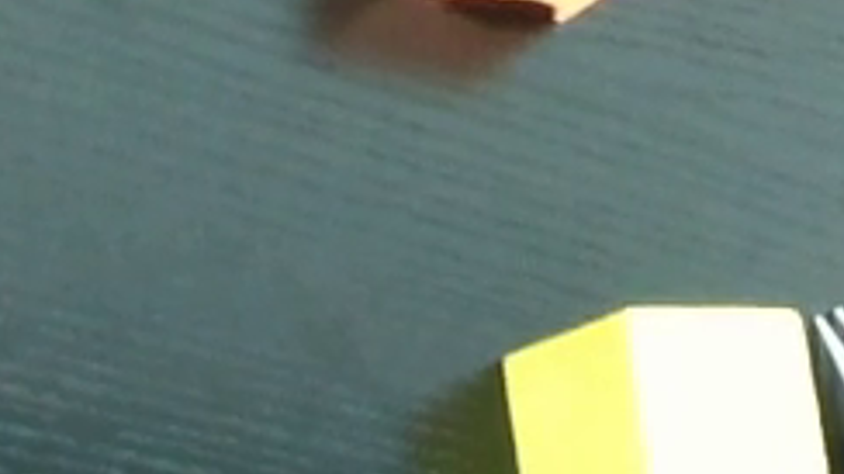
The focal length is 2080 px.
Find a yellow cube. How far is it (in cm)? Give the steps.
Location: (662, 420)
Endpoints: (518, 452), (816, 412)
Span in the image = √((816 − 518)² + (452 − 412)²) = 301 px
Physical span ≈ 4.9 cm
Depth = focal length × physical span ÷ span in the image = 2080 × 4.9 ÷ 301 = 33.9 cm
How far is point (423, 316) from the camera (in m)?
0.35
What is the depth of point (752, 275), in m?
0.39
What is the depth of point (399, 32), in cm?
36.5
